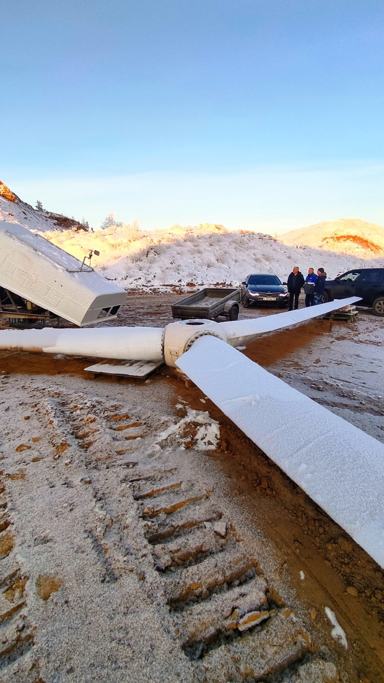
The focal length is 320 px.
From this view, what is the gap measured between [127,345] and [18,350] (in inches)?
90.9

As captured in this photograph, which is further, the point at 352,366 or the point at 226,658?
the point at 352,366

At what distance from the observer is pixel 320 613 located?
1.66 m

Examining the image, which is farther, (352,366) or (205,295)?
(205,295)

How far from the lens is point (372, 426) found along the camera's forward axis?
3.66m

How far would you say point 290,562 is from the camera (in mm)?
1957

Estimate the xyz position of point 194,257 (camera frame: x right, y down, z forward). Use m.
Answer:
(0.22, -6.72, 25.84)

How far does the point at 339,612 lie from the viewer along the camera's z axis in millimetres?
1670

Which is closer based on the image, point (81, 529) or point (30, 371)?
point (81, 529)

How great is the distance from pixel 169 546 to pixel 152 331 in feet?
10.9

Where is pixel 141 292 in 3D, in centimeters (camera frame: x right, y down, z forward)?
(-277, -266, 1753)

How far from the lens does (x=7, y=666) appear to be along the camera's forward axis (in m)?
1.41

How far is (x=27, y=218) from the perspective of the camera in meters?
34.8

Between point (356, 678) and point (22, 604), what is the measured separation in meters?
1.61

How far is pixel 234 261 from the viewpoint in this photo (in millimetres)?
26938

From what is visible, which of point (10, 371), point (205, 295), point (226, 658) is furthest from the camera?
point (205, 295)

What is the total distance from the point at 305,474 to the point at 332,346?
608 centimetres

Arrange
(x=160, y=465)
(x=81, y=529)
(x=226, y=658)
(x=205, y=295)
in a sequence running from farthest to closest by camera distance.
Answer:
1. (x=205, y=295)
2. (x=160, y=465)
3. (x=81, y=529)
4. (x=226, y=658)

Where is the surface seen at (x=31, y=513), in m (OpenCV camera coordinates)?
(-1.12, 1.20, 2.24)

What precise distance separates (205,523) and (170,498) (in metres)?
0.34

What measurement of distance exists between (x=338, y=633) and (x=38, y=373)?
5.11 metres

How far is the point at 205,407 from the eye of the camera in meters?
4.02

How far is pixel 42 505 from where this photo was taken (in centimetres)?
232
